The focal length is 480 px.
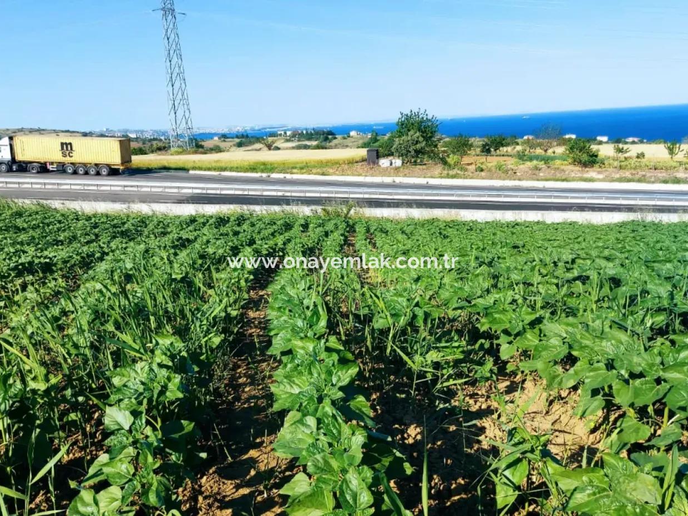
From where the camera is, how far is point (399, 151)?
44.7 metres

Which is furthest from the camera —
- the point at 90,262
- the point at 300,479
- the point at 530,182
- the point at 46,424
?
the point at 530,182

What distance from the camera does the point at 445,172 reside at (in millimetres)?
40207

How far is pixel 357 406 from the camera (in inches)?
118

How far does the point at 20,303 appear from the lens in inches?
239

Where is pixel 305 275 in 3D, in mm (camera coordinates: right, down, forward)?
(-554, 254, 6983)

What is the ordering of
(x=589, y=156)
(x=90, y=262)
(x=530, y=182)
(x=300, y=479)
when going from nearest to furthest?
(x=300, y=479) < (x=90, y=262) < (x=530, y=182) < (x=589, y=156)

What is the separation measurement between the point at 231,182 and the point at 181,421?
35.1 meters

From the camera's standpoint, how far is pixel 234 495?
3287 mm

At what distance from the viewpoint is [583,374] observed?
327 cm

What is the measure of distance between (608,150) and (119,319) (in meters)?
71.9

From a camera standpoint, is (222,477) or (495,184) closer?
(222,477)

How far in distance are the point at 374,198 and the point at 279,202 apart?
571 cm

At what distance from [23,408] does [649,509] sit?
3.50m

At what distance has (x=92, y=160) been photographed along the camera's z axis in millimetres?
39263

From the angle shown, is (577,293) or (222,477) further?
(577,293)

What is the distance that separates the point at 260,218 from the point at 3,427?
15.7 metres

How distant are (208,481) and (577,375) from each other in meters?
2.72

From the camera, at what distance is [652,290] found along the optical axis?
4769 mm

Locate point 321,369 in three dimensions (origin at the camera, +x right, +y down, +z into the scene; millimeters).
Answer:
(-144, 717, 3072)

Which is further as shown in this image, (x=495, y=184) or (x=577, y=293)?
(x=495, y=184)

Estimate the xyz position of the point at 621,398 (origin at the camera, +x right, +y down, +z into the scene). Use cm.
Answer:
(170, 86, 295)

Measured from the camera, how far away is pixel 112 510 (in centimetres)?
227
